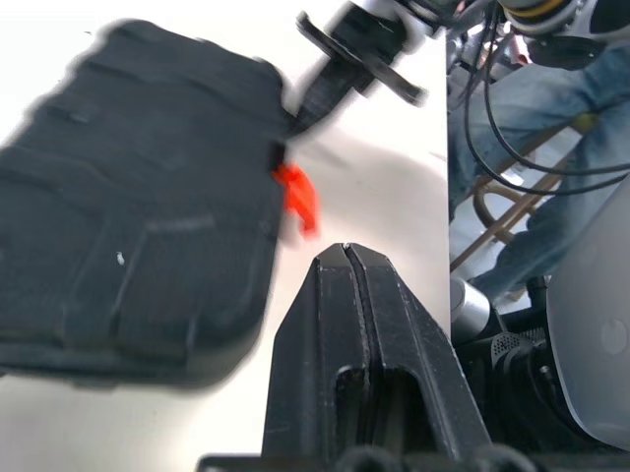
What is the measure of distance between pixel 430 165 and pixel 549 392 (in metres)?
0.22

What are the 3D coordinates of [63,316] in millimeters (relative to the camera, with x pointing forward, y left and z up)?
(124, 81, -25)

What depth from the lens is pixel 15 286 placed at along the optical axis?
127 millimetres

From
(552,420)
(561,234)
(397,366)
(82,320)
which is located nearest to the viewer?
(397,366)

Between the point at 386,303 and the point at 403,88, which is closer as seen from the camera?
the point at 386,303

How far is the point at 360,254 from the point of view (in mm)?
86

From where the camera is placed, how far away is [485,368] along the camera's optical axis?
15.00 inches

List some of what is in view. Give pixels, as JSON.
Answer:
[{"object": "case", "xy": [127, 198]}]

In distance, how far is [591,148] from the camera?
3.122ft

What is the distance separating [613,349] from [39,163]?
13.82 inches

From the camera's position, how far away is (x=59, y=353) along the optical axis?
122mm

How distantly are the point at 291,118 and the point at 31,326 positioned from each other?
19.4 cm

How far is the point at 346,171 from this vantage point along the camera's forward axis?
1.073 feet

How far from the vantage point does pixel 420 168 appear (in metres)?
0.37

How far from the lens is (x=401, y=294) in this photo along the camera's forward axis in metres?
0.07

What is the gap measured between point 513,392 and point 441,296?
5.73 inches

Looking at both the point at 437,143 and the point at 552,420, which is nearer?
the point at 552,420

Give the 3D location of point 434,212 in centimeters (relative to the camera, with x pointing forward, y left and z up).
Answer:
(33.7, -10.4, 2.1)
